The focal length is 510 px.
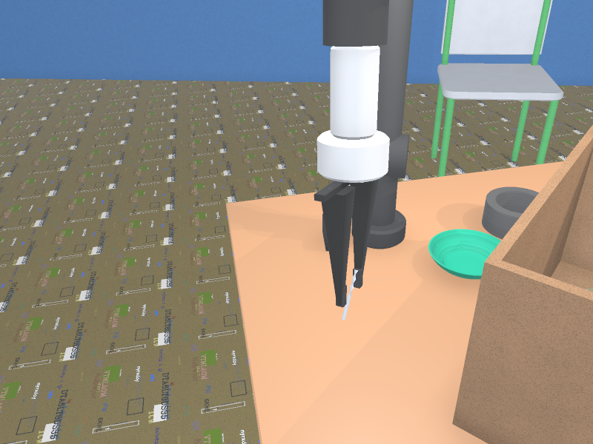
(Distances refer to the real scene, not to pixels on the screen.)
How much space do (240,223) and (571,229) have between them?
535 mm

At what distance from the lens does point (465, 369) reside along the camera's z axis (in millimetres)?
508

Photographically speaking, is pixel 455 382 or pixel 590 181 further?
pixel 590 181

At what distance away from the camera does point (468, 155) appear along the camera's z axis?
2.535 metres

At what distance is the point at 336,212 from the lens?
0.433 metres

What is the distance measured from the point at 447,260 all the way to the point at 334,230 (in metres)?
0.411

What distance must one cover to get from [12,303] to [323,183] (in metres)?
1.327

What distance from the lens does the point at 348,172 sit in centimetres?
42.7

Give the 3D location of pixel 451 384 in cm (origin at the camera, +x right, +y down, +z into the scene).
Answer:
(18.3, 19.2, 60.1)

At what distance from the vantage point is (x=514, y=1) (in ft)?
6.930

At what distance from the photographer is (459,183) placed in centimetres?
101.8

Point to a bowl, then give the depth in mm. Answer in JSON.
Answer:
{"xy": [462, 251], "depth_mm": 816}

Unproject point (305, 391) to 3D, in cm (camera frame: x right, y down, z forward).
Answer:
(1.0, 20.0, 59.9)

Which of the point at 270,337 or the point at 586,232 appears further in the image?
the point at 586,232

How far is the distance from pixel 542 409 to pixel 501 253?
0.154m

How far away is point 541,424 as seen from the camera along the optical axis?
18.81 inches

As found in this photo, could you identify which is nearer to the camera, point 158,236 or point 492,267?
point 492,267

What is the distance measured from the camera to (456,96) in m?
1.965
